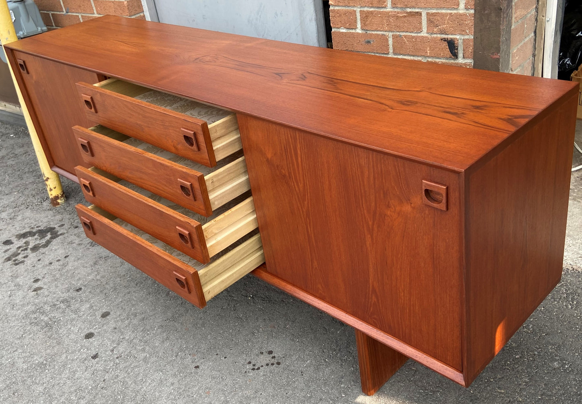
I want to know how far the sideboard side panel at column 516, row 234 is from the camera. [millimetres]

The camera is 1952mm from the sideboard side panel at column 516, row 234.

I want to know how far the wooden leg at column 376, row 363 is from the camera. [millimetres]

The camera is 2264mm from the wooden leg at column 376, row 363.

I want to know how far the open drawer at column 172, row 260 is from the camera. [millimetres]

The camera is 2257mm from the open drawer at column 172, row 260.

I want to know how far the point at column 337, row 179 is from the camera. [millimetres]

The camera is 1969mm from the point at column 337, row 179.

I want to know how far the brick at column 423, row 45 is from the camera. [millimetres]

The camera is 2518mm from the brick at column 423, row 45.

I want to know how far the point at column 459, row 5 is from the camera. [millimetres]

The camera is 2381mm from the point at column 459, row 5.

